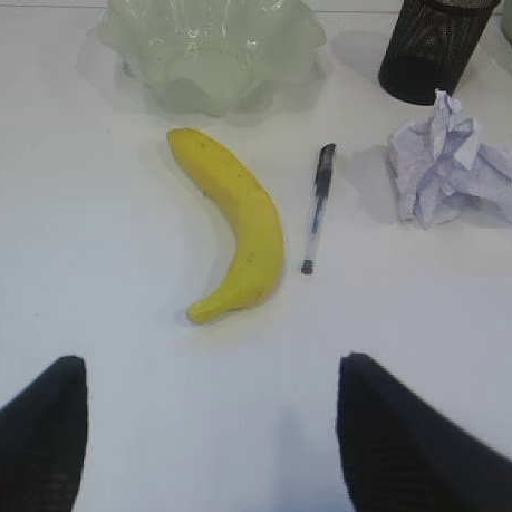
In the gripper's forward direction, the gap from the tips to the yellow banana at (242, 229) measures 28.7 centimetres.
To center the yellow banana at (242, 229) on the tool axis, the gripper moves 2.6 centimetres right and 6.0 centimetres down.
